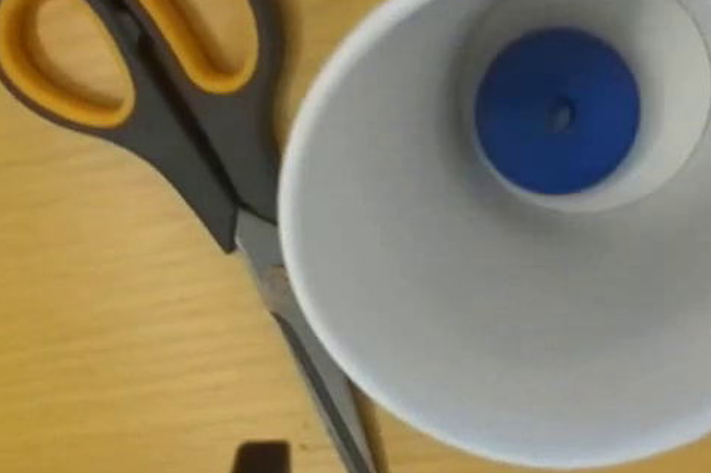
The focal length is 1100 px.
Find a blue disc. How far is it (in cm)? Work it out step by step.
Pixel: (532, 118)
Edge pixels: (557, 27), (557, 195)
Span in the image = 195 - 27 = 168 px
Physical span: about 4.0 cm
Depth = focal length * physical span / span in the image = 1100 * 4.0 / 168 = 26.2 cm
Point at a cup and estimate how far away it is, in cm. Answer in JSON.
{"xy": [565, 312], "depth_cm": 22.4}
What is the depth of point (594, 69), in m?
0.261
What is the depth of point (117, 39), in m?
0.285
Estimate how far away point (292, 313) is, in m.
0.308
